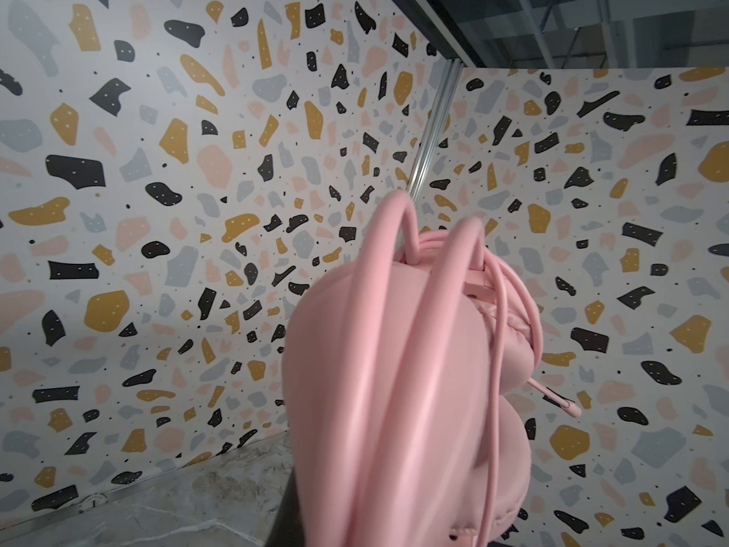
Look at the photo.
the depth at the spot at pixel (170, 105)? Roughly 40.7 cm.
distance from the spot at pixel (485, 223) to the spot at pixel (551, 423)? It's about 40.9 cm.
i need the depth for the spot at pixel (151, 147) About 40.4 cm from the camera.
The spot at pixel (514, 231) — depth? Approximately 71.7 cm.
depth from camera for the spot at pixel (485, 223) 75.1 cm from the camera.
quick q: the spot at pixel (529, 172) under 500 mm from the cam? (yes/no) no
